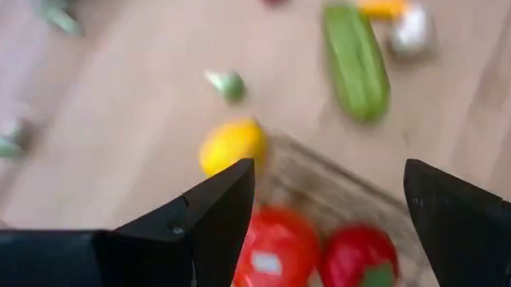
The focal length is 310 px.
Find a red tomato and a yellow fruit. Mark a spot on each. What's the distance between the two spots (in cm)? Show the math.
Red tomato: at (360, 253), depth ~ 26.0 cm
Yellow fruit: at (236, 142), depth ~ 27.7 cm
Gap in the image plane ~ 14.4 cm
Depth gap = 27.7 - 26.0 = 1.7 cm
Total distance = sqrt(gap in the image plane**2 + depth gap**2) = sqrt(14.4**2 + 1.7**2) = 14.5 cm
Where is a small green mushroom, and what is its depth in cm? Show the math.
Location: (227, 82)
Opposite edges: (218, 90), (237, 74)
Apparent size = sqrt((237 - 218)**2 + (90 - 74)**2) = 25 px
Physical size ~ 2.4 cm
Depth = focal length * physical size / apparent size = 310 * 2.4 / 25 = 29.8 cm
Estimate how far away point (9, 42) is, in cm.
30.4
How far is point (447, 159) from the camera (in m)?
0.326
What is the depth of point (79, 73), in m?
0.313
